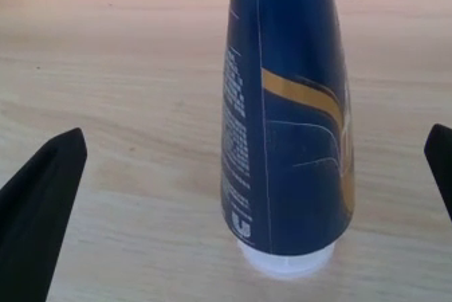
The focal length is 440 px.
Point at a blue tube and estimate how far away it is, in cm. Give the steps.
Position in the image: (286, 106)
Edge pixels: (224, 96), (348, 96)
Span in the image = 348 − 224 = 124 px
Real span ≈ 3.8 cm
Depth = focal length × real span ÷ span in the image = 440 × 3.8 ÷ 124 = 13.5 cm
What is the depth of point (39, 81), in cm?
35.6
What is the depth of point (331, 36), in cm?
12.3
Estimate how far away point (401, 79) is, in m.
0.305
